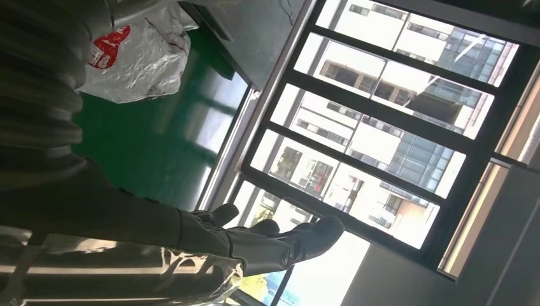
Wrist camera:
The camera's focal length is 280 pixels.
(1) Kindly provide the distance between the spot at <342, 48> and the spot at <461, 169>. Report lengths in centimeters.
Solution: approximately 199.0 centimeters
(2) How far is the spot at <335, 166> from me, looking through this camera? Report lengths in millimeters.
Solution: approximately 3373 millimeters
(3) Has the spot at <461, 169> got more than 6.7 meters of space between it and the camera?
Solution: no
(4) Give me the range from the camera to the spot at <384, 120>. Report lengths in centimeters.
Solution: approximately 327.0 centimeters
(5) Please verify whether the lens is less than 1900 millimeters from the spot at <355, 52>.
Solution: no
